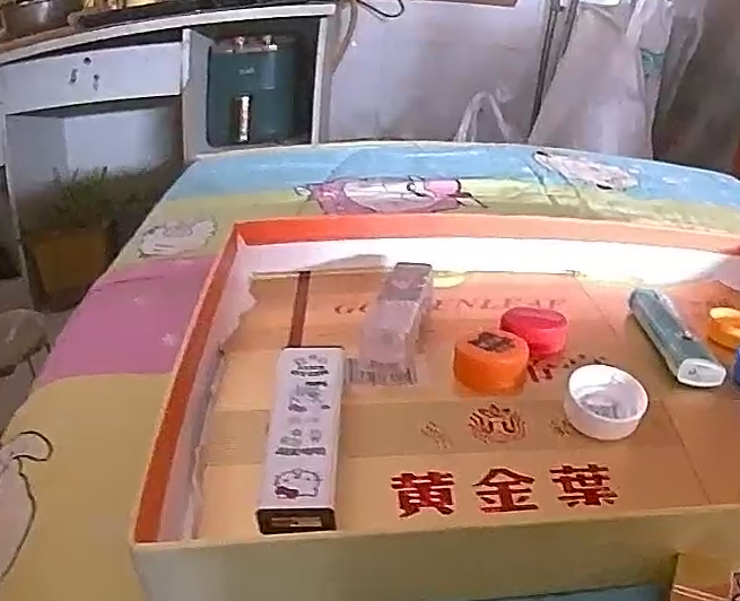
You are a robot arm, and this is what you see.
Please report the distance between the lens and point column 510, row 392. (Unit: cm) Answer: 26.5 cm.
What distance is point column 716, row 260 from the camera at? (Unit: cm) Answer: 37.8 cm.
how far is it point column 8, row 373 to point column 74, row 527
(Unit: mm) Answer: 1048 mm.
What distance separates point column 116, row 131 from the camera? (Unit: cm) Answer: 191.8 cm.
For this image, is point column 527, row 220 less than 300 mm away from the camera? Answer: No.
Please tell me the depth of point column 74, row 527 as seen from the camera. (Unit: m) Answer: 0.216 m.
